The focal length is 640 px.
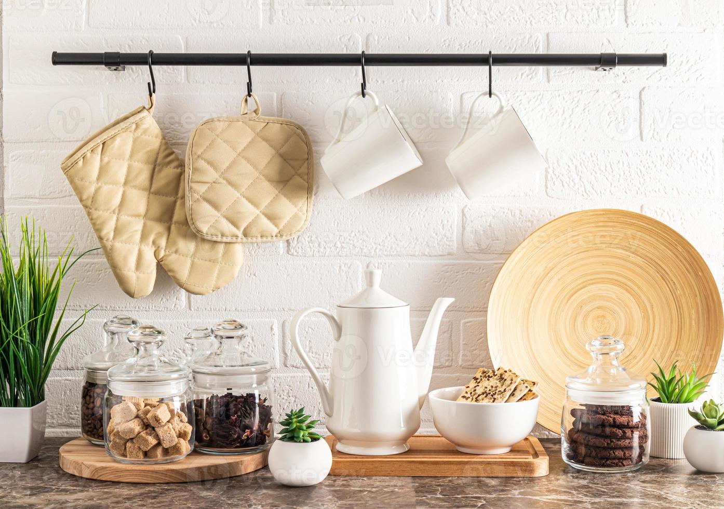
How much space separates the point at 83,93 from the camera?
3.65ft

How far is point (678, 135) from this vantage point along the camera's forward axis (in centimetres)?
111

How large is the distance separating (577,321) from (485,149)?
347 millimetres

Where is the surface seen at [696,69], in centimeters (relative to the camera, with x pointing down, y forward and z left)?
(-32, 111, -57)

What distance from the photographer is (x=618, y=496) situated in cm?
82

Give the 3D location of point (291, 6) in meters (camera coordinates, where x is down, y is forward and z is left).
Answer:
(-0.43, 1.11, 0.12)

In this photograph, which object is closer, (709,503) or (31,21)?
(709,503)

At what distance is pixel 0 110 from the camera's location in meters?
1.17

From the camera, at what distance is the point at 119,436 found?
35.5 inches

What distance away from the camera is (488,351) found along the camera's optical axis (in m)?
1.10

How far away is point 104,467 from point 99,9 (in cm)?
76

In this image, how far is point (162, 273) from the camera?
1.12 m

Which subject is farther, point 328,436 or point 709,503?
point 328,436

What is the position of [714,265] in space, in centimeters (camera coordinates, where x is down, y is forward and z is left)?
(2, 112, -61)

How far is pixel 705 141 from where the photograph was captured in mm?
1111

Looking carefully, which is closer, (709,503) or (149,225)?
(709,503)

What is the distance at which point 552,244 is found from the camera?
1.10 m

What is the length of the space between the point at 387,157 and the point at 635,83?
466mm

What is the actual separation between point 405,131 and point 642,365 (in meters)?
0.57

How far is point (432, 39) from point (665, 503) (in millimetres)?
785

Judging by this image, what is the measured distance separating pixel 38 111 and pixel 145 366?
1.68ft
